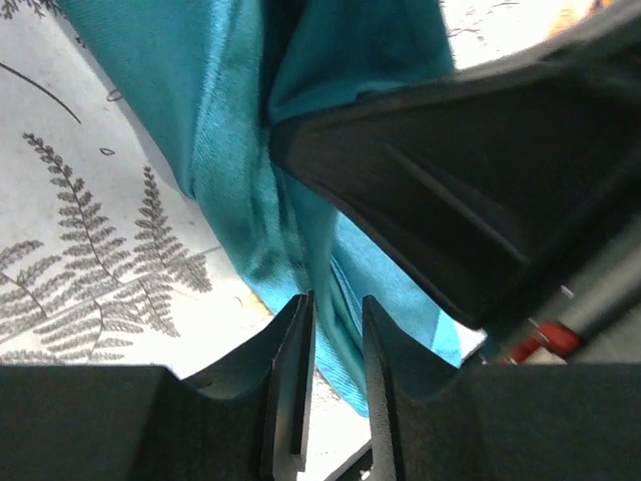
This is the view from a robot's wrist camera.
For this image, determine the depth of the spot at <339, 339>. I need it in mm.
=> 190 mm
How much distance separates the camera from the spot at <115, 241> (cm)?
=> 12.4 cm
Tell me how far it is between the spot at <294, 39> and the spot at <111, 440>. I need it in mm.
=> 117 mm
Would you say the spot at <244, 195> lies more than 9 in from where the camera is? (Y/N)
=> N
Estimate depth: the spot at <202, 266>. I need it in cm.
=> 14.7 cm
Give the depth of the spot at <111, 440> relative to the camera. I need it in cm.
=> 3.1 cm
